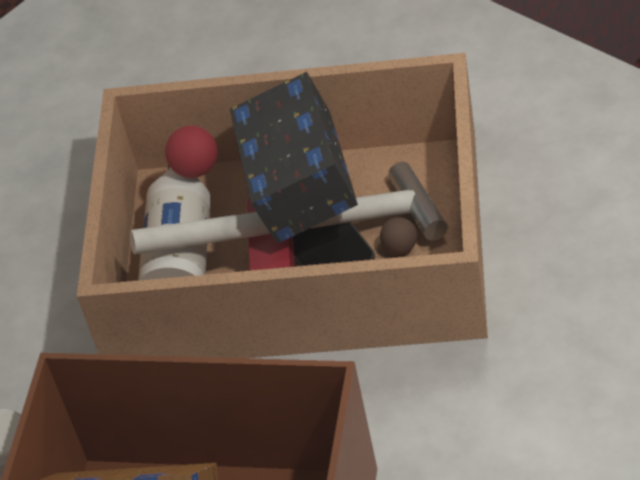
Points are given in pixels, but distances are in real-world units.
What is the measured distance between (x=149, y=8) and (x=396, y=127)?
1.382 ft

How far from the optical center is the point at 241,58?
2235 mm

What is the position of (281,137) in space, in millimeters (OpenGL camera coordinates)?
(-40, 107, -1939)

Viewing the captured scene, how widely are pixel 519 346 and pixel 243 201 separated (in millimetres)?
375

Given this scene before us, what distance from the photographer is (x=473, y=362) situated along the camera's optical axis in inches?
73.91

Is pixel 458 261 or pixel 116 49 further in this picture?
pixel 116 49

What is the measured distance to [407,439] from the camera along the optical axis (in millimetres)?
1826

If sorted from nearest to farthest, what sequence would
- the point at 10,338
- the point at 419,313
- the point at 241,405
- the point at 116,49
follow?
the point at 241,405 → the point at 419,313 → the point at 10,338 → the point at 116,49

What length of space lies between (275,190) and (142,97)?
246 mm

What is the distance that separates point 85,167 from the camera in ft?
7.049

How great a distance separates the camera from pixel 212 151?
1992mm

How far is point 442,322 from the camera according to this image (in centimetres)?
187.7

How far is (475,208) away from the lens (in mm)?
1870

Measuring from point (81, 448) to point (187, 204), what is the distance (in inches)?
11.82

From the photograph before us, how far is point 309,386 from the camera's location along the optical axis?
1.711m

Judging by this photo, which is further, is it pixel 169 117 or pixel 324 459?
pixel 169 117

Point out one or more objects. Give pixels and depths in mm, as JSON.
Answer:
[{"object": "box", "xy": [292, 158], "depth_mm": 1905}]

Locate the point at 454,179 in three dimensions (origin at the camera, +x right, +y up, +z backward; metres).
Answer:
(0.148, 0.067, -2.046)
